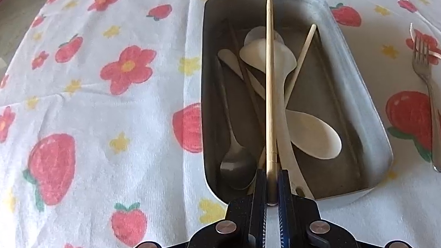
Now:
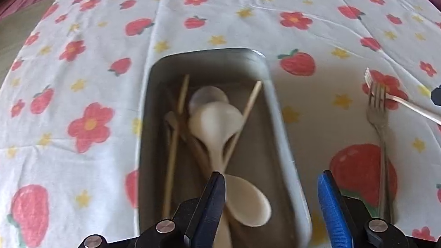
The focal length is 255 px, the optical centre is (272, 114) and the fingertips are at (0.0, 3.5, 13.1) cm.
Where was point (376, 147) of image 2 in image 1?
[425, 95]
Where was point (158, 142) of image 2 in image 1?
[211, 79]
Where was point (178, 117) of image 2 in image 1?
[234, 53]
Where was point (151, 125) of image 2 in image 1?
[208, 56]
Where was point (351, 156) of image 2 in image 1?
[403, 101]
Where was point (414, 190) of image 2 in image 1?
out of view
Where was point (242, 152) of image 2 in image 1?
[302, 90]
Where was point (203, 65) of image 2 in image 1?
[258, 5]
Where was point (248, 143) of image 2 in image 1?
[307, 82]
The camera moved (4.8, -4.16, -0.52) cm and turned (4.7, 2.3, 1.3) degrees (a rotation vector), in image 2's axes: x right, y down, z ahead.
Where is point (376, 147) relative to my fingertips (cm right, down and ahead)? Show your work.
In image 1: (425, 95)
Lens distortion: too large to triangulate
Estimated depth: about 27.0 cm
Right of the camera: about 11.8 cm
Down from the camera: about 3.8 cm
Offset = (right, down, depth) - fingertips = (11.8, 3.8, 27.0) - (0.0, 3.5, 13.1) = (11.8, 0.3, 13.9) cm
Between the fingers? no
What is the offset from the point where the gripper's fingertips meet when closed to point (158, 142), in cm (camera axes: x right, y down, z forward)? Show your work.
In image 1: (211, 79)
Lens distortion: too large to triangulate
Estimated depth: about 23.6 cm
Right of the camera: about -11.3 cm
Down from the camera: about 2.8 cm
Offset = (right, down, depth) - fingertips = (-11.3, 2.8, 23.6) - (0.0, 3.5, 13.1) = (-11.3, -0.7, 10.5) cm
Between the fingers? no
